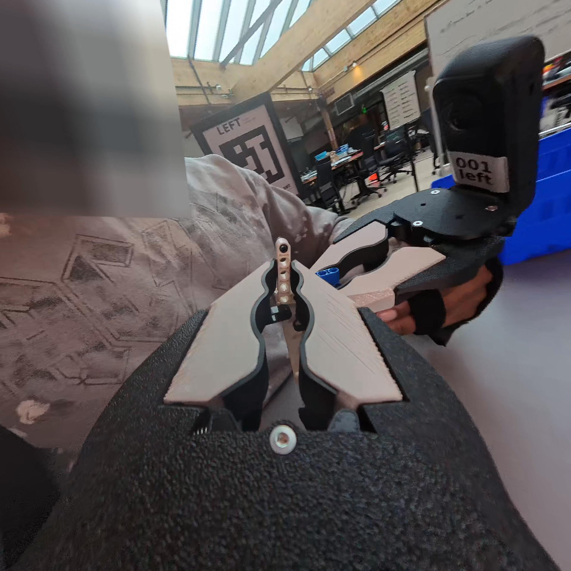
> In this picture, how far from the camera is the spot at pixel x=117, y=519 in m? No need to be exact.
Looks like 0.04 m.
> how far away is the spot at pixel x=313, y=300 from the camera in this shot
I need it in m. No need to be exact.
0.10 m.
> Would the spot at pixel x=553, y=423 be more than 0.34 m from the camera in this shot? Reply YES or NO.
NO
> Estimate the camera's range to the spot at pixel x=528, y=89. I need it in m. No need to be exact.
The depth is 0.11 m.
